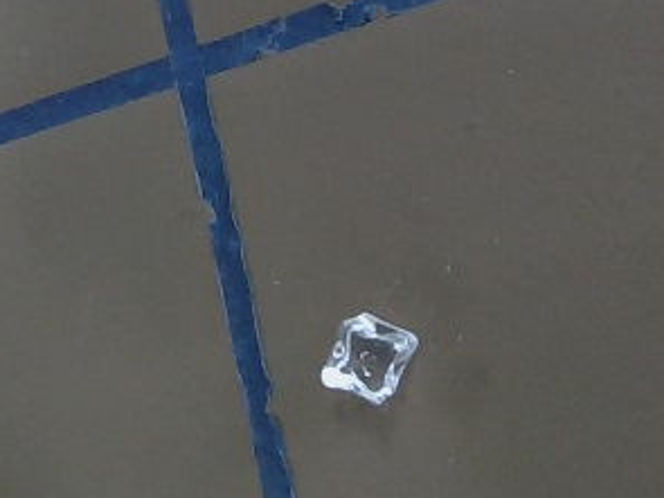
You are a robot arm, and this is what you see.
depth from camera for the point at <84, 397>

Approx. 0.326 meters

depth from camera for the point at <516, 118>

Approx. 0.279 meters

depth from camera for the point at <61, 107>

Approx. 0.328 meters

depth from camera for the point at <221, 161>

Approx. 0.309 meters

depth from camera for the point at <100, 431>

Approx. 0.324 meters

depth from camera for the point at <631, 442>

Approx. 0.270 meters

